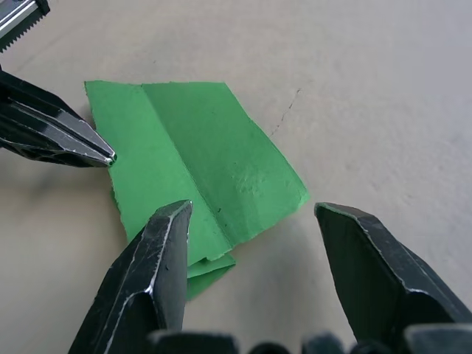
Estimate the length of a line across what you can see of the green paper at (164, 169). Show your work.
Actual size ≈ 7.7 cm
Edge pixels: (118, 207), (241, 108)
Apparent size = √((241 − 118)² + (207 − 108)²) = 158 px
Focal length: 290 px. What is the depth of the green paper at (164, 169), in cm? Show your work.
Depth = focal length × actual size ÷ apparent size = 290 × 7.7 ÷ 158 = 14.1 cm
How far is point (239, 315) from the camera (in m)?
0.104
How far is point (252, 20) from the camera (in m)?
0.178
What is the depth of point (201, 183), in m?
0.131
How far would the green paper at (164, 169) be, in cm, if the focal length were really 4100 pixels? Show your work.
Depth = focal length × actual size ÷ apparent size = 4100 × 7.7 ÷ 158 = 199.8 cm
